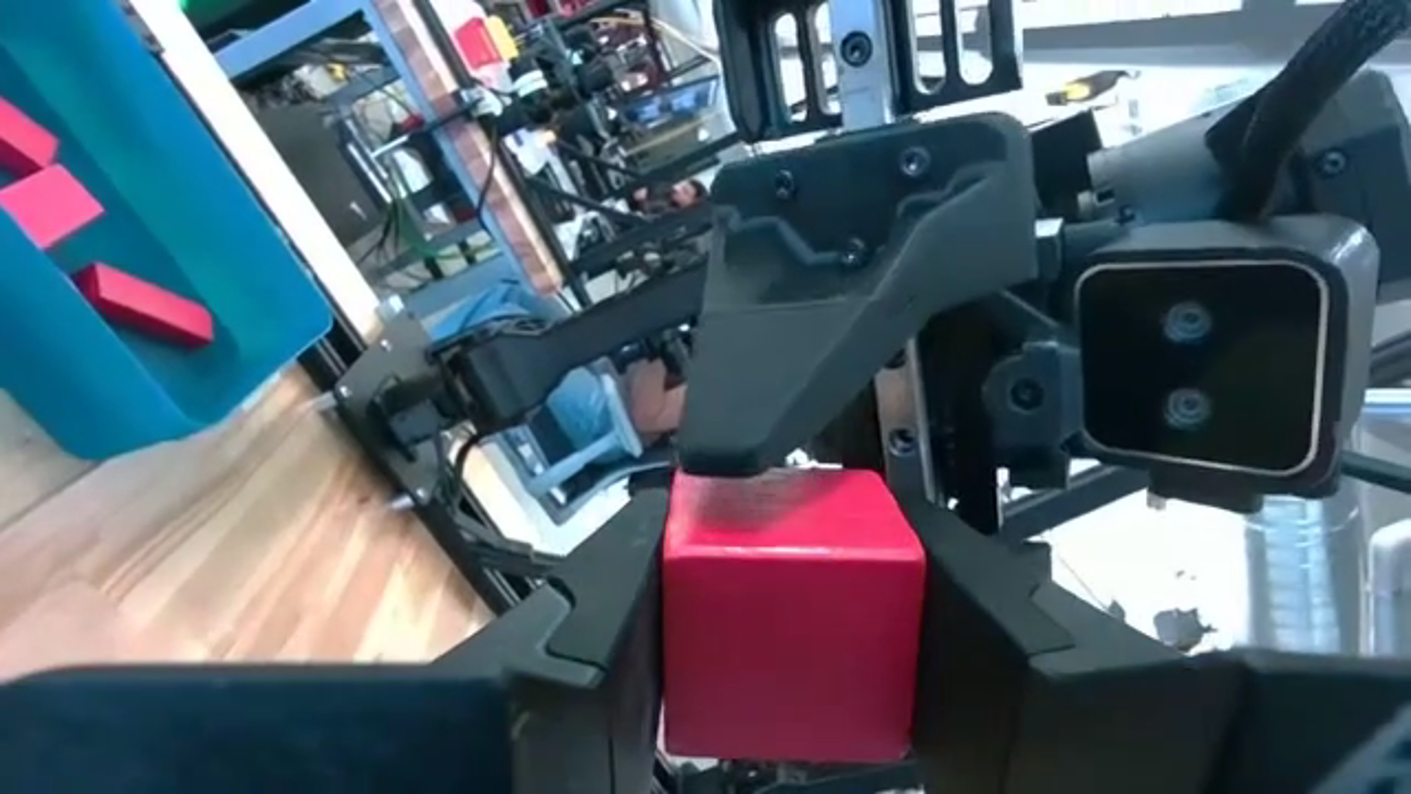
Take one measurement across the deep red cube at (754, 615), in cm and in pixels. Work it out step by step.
Actual span ≈ 3.0 cm
Edges: (662, 615), (920, 615)
Apparent span = 920 - 662 = 258 px
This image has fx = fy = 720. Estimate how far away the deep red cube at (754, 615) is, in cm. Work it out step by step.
Distance = focal length × actual span / apparent span = 720 × 3.0 / 258 = 8.4 cm
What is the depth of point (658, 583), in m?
0.084
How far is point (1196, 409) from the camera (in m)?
0.158
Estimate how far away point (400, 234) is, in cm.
245.5
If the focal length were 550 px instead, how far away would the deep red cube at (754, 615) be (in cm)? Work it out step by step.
Distance = focal length × actual span / apparent span = 550 × 3.0 / 258 = 6.4 cm
